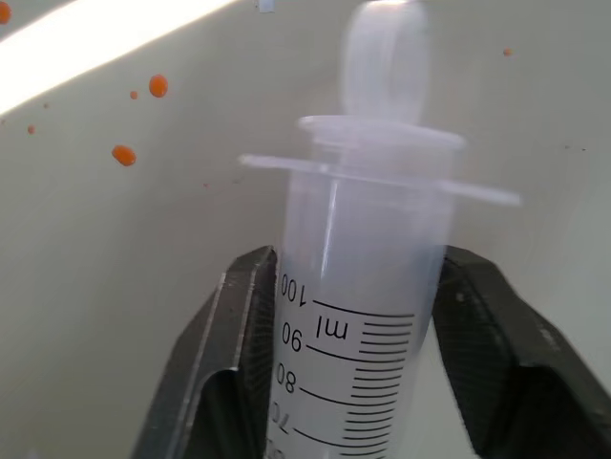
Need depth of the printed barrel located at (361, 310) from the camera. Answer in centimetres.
8.0 cm
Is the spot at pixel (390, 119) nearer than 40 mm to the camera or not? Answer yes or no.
no
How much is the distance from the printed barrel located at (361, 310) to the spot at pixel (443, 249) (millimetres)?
24 mm
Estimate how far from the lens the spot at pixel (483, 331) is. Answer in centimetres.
6.6 cm
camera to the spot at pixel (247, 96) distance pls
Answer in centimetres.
10.3 cm
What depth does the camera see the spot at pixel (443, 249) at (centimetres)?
8.5 cm
